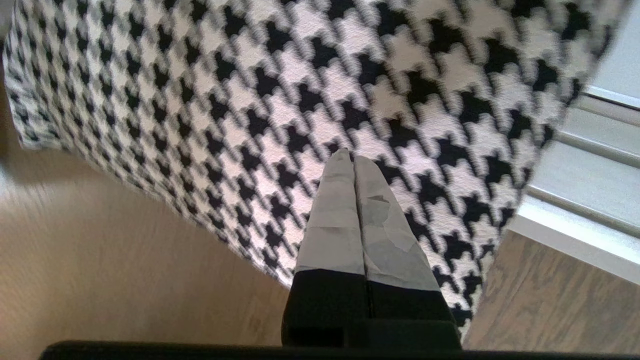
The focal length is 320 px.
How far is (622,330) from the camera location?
10.88 inches

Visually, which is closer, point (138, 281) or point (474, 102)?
point (474, 102)

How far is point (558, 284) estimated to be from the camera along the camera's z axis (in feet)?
0.943

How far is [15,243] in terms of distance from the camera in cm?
58.0

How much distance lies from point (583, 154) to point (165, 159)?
0.263m

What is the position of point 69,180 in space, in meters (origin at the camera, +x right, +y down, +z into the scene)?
(-0.394, 0.000, 0.496)

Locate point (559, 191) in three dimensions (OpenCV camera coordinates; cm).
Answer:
(16.0, 0.7, 21.8)

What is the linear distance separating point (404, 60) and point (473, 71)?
26 mm

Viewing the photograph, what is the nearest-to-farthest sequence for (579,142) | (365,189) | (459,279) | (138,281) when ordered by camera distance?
(365,189)
(459,279)
(579,142)
(138,281)

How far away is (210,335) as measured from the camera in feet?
1.423

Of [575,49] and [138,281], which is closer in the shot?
[575,49]

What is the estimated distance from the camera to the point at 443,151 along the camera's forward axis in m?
0.132

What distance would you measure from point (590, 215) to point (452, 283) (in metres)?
0.134

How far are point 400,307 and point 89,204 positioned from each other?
55.9 centimetres

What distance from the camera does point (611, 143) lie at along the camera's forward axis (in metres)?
0.201

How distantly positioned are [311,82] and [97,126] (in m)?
0.162

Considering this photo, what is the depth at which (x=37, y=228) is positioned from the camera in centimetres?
54.8

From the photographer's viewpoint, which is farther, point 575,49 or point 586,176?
point 586,176

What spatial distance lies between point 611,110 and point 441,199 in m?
0.146

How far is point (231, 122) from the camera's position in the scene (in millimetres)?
162

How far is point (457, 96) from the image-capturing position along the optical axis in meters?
0.124

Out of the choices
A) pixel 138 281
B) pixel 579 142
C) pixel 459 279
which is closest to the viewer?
pixel 459 279

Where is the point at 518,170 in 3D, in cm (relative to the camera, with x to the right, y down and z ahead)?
(7.9, -0.4, 13.1)
